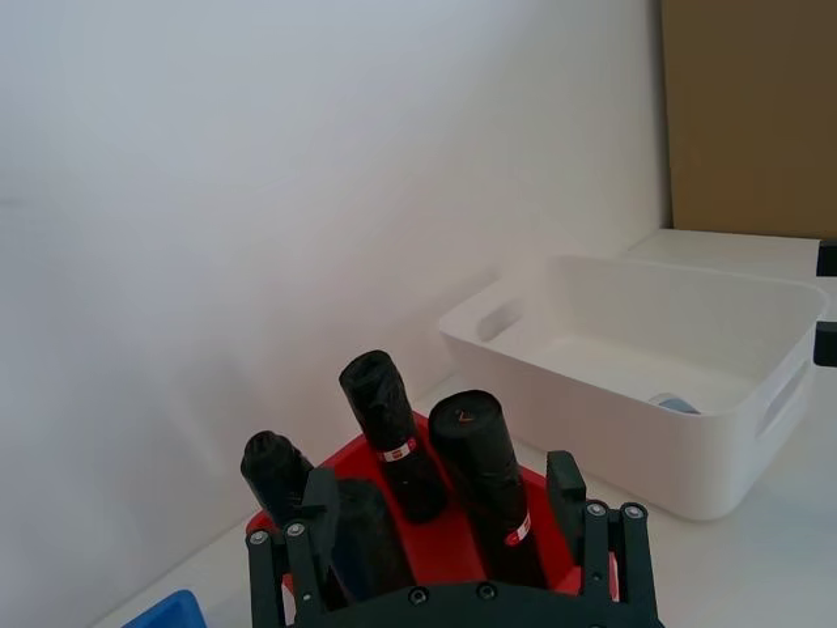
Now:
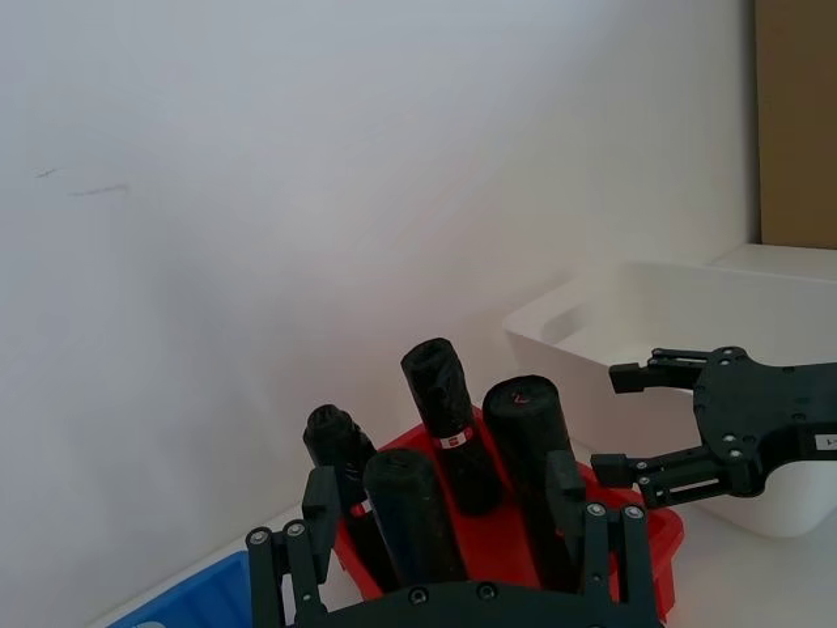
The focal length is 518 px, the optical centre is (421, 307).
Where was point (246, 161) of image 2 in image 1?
[156, 168]
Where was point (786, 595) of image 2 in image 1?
[712, 575]
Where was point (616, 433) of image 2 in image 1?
[554, 430]
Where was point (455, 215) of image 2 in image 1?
[385, 215]
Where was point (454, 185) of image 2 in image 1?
[382, 184]
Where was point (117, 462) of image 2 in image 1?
[25, 508]
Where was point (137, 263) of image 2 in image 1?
[35, 287]
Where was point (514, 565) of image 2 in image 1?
[464, 571]
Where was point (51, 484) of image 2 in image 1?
out of view
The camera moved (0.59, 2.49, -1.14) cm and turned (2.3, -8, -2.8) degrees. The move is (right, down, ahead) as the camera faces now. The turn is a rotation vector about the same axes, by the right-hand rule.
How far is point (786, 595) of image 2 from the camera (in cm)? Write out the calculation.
Match in image 1: (712, 575)
Lens distortion: small
Without the rotation = (712, 575) rotated by (-2.3, 8, 2.8) degrees = (808, 647)
Disparity in y = 647 - 595 = 52 px
Pixels from centre = 647 - 307 = 340 px
Depth = (focal length × move down - pixels from centre × move ahead) / disparity = (518 × 2.49 - 340 × (-1.14)) / 52 = (1289.82 - (-387.6)) / 52 = 1677.42 / 52 = 32.3 cm
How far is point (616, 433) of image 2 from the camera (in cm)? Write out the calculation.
Match in image 1: (554, 430)
Lens distortion: small
Without the rotation = (554, 430) rotated by (-2.3, 8, 2.8) degrees = (629, 467)
Disparity in y = 467 - 433 = 34 px
Pixels from centre = 467 - 307 = 160 px
Depth = (focal length × move down - pixels from centre × move ahead) / disparity = (518 × 2.49 - 160 × (-1.14)) / 34 = (1289.82 - (-182.4)) / 34 = 1472.22 / 34 = 43.3 cm
